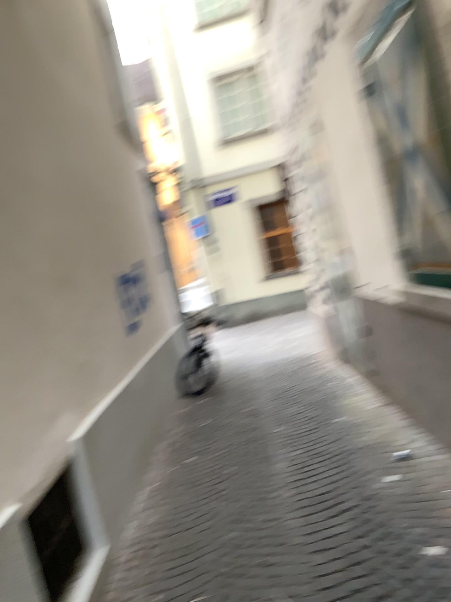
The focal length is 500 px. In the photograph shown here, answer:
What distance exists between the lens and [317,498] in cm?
304

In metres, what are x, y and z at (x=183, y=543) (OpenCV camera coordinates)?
(-0.24, 1.36, 2.81)

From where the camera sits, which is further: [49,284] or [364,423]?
[364,423]

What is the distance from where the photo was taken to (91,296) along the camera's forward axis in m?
3.62

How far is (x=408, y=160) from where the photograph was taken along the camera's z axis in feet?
9.21

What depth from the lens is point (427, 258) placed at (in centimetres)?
288

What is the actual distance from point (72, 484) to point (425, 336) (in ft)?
7.50

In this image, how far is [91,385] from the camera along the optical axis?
10.3 feet

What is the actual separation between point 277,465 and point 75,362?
65.9 inches

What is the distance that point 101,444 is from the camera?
2.87 m

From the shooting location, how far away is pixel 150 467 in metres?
3.94

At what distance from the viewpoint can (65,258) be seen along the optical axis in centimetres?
315

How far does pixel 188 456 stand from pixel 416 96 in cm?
305

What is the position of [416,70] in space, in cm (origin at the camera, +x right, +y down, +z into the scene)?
(94, -113, 250)

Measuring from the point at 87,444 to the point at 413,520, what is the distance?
1.73m

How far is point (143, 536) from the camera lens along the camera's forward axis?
2.93 metres

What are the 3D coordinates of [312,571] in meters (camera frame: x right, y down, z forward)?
(0.41, 1.28, 2.38)

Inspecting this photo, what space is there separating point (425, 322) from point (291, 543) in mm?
1585

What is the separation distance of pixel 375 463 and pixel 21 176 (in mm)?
2774
